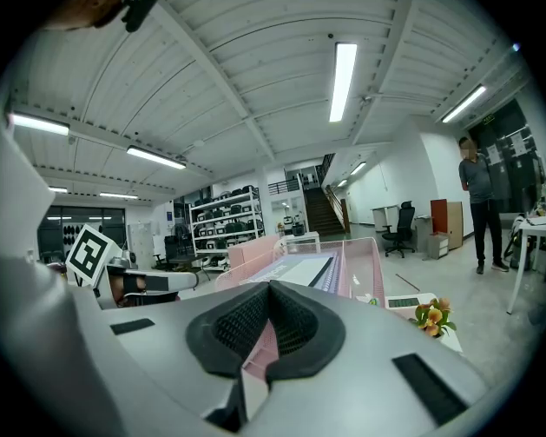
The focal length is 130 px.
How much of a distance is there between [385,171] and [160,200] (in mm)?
7987

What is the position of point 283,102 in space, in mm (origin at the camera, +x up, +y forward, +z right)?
(1769, 1618, 166)

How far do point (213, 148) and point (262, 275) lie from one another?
3.035 metres

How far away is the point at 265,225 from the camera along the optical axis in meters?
3.200

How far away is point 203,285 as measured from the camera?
2545mm

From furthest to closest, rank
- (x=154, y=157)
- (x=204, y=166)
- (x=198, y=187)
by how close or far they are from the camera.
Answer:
(x=198, y=187), (x=204, y=166), (x=154, y=157)

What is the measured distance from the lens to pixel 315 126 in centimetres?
224.2

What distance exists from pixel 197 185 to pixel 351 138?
453.0 centimetres

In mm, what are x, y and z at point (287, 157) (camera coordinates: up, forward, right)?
(1504, 3061, 368)

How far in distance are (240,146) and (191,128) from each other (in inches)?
43.74

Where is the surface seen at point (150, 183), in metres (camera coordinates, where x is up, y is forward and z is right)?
(1.078, 3.142, -3.841)

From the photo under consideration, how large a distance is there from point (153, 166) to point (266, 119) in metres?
2.868

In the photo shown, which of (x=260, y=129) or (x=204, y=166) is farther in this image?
(x=204, y=166)

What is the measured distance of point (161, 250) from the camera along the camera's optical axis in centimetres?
447.9

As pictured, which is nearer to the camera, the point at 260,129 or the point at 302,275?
the point at 302,275

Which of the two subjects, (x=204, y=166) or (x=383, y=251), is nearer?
(x=383, y=251)

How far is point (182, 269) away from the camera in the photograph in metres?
3.240

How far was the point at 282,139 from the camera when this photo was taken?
2612 mm

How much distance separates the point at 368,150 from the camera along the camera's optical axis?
3197mm

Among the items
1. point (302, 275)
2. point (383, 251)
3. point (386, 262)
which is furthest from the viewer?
point (383, 251)

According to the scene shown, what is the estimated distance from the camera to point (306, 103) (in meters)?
1.649

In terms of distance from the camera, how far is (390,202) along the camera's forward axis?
306.9 cm

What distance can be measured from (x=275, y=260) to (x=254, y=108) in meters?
2.217
